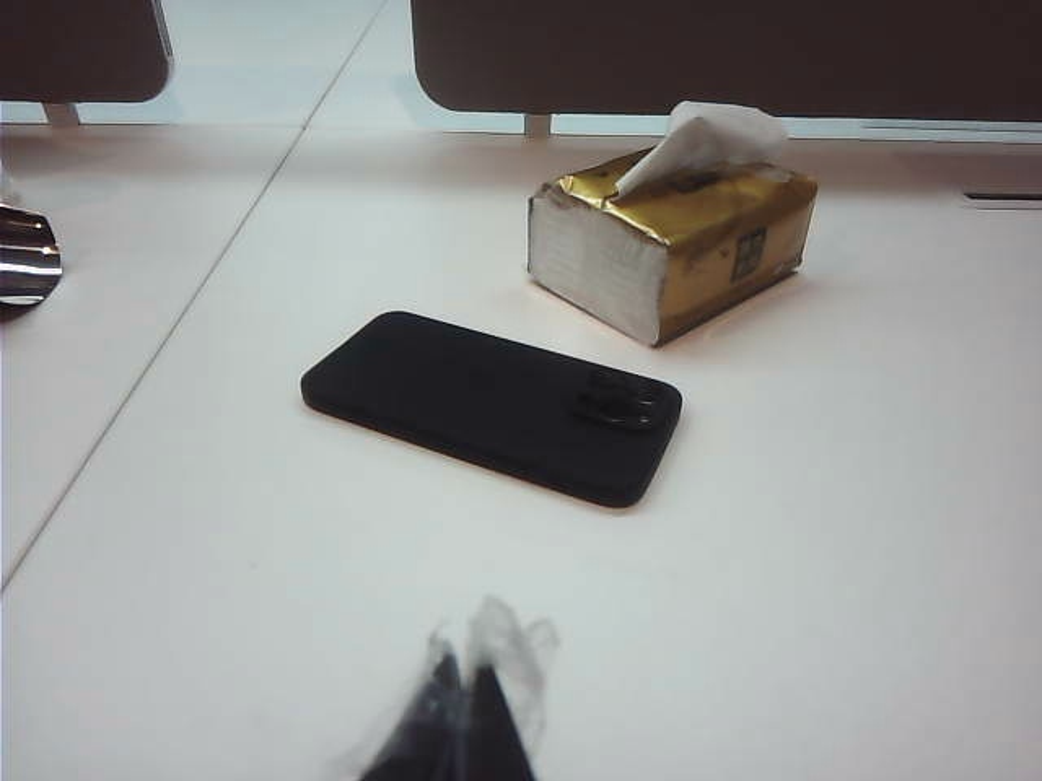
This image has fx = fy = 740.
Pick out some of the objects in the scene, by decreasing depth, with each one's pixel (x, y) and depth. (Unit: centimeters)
dark desk divider panel: [914, 59], 60.6 cm
dark desk divider panel: [51, 51], 57.8 cm
shiny metallic object: [30, 259], 40.5 cm
gold tissue pack: [655, 262], 35.3 cm
black smartphone: [583, 430], 30.8 cm

